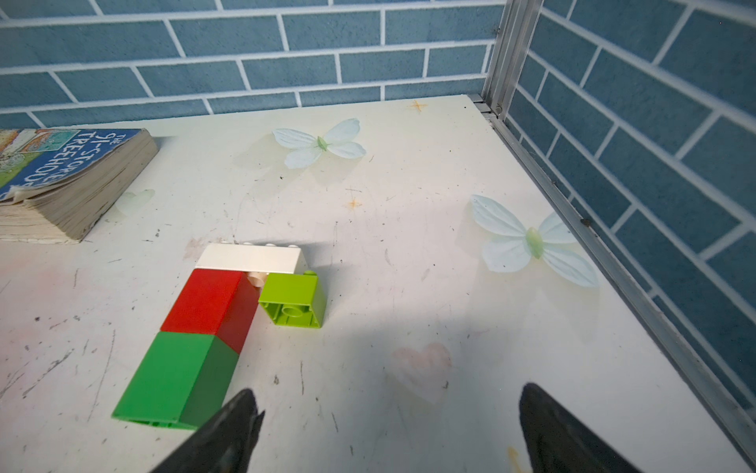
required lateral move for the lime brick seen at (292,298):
left
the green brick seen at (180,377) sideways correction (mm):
left: 102
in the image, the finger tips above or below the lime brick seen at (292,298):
below
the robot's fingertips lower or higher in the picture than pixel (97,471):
higher
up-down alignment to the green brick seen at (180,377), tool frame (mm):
down: 27
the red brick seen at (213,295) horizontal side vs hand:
left
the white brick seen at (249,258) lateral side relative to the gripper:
left
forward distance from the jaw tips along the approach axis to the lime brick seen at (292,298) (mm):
65
